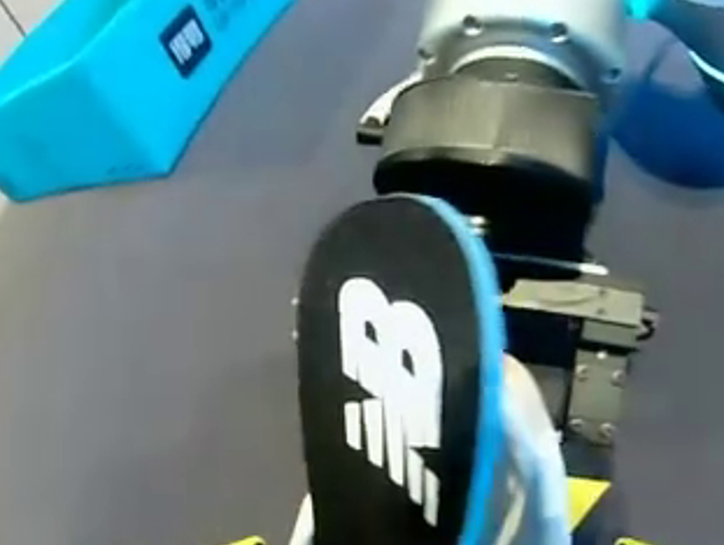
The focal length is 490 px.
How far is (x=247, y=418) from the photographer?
0.857 ft

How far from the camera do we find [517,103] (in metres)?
0.126

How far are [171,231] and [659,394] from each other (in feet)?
1.134

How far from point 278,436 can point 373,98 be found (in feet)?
0.864

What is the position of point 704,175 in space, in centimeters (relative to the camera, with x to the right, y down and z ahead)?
(21.8, -7.4, 26.3)

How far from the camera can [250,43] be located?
47.8cm

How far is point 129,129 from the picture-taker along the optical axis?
0.358 m

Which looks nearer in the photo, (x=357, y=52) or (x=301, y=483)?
(x=301, y=483)

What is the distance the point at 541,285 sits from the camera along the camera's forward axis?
0.167 metres

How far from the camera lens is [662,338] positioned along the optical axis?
0.218 meters

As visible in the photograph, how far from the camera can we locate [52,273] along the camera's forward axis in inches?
15.56

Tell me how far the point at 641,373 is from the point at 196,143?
39.0 centimetres

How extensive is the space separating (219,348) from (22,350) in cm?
22.9

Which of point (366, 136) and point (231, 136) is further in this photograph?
point (231, 136)

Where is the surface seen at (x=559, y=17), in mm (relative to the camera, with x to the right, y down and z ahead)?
(71, -103, 164)

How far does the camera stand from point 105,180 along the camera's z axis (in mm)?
426

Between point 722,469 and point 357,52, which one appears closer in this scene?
point 722,469

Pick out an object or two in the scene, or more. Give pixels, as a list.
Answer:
- insole (392, 464)
